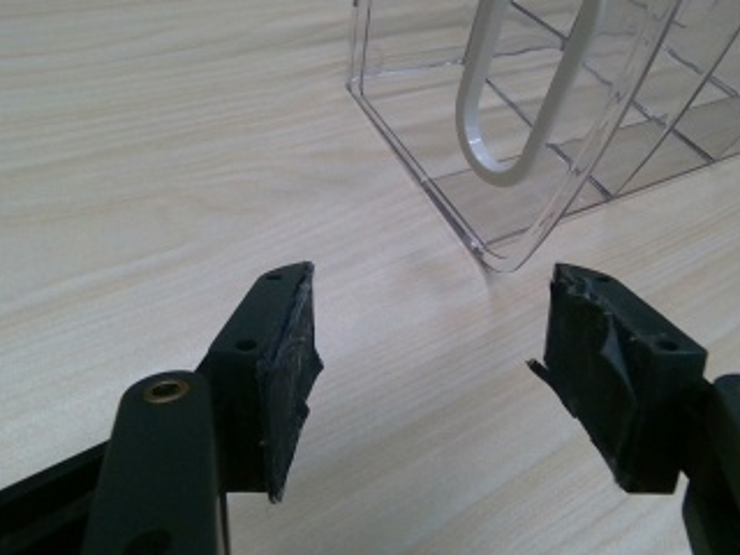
is pixel column 348, row 470 further away than 200 mm from cam
Nope
Tell me the distance between the camera and pixel column 287, row 463.
Looks like 83 mm.
Can you measure pixel column 348, row 470 to pixel column 463, row 496?
34 mm or so.
I need to know: is pixel column 690, row 204 nearer the camera than pixel column 181, row 496 is?
Nope
